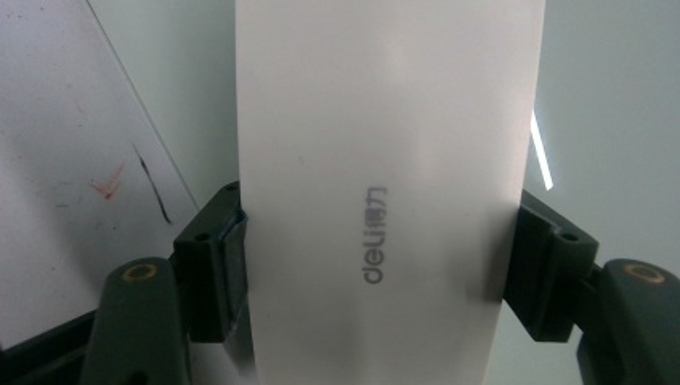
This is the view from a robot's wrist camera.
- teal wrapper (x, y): not in the image
- spatial distance point (368, 217) to the pale board at (388, 127) (cm): 2.1
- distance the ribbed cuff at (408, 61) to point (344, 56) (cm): not in frame
- distance from camera to point (420, 135) (cm): 7.7
- range to point (344, 29) (cm): 7.3
